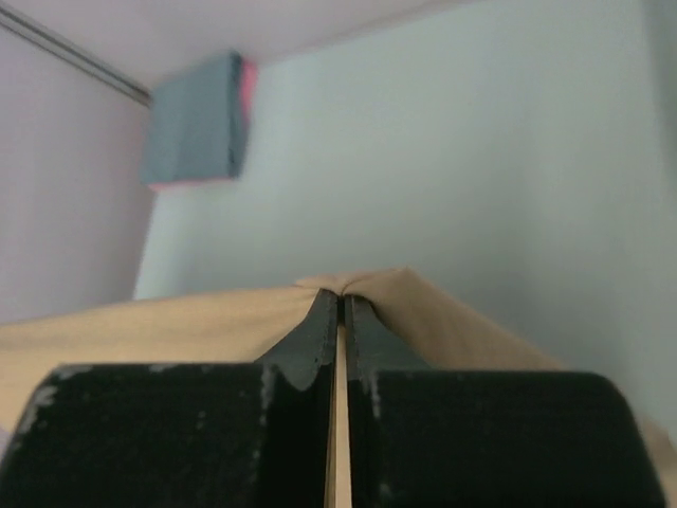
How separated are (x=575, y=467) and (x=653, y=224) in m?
0.431

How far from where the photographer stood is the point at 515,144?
461mm

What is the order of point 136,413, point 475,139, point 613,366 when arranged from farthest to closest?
point 475,139 → point 613,366 → point 136,413

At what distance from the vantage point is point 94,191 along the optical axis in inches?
32.49

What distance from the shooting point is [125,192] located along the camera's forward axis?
87.7 centimetres

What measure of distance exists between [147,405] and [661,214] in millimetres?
458

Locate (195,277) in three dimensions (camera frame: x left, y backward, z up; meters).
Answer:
(0.259, -0.721, -0.037)

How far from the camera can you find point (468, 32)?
0.525 meters

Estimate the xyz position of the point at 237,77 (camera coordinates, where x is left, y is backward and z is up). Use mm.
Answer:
(187, -728, 317)

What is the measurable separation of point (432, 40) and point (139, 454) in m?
0.617

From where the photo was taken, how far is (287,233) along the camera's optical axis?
621mm

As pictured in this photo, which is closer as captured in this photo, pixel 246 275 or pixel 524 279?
pixel 524 279

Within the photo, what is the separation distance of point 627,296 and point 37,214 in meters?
0.902

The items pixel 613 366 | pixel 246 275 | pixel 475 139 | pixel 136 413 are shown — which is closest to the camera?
pixel 136 413

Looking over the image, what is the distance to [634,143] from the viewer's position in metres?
0.398

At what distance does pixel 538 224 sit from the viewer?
429mm

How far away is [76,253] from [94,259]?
36mm

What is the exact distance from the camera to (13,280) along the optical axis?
71.1 cm

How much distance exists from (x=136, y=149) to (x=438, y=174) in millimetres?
704

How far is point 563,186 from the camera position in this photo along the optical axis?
0.424 meters

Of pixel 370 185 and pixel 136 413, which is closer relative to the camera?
pixel 136 413

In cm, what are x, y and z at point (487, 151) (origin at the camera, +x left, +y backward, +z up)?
(-16.6, -47.7, 12.1)
